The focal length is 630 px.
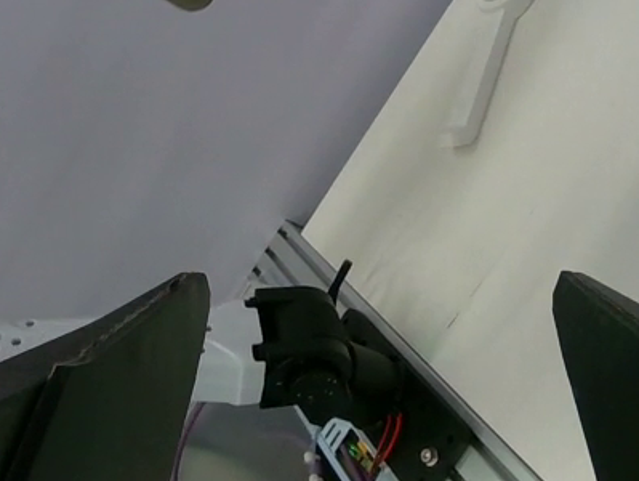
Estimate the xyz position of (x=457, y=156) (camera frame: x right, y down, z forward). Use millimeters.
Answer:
(136, -83, 608)

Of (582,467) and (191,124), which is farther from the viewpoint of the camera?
(191,124)

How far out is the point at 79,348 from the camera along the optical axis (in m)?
0.10

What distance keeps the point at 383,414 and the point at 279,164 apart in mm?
355

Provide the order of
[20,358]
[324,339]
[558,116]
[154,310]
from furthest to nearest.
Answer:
1. [558,116]
2. [324,339]
3. [154,310]
4. [20,358]

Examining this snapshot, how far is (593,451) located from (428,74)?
0.62 meters

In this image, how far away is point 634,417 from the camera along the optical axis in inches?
3.98

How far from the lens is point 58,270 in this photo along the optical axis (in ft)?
2.35

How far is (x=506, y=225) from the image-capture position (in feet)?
1.72

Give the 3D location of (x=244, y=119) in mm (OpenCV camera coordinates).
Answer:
(-85, -140, 728)

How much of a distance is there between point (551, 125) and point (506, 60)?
11.4cm

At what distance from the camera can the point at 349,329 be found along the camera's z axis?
61.2cm

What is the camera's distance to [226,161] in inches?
29.16

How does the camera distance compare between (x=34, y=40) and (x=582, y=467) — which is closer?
(x=582, y=467)

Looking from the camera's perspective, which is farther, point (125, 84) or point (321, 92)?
point (321, 92)

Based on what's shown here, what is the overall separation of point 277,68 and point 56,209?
0.28 metres

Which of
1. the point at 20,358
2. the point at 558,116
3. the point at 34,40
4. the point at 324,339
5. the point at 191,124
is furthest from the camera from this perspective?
the point at 191,124

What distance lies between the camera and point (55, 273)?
0.72 m

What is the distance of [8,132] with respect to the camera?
2.096ft

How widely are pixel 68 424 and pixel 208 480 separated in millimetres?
656

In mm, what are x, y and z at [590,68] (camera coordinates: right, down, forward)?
(236, -151, 519)

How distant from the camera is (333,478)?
1.853 feet

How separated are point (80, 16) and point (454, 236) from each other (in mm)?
415
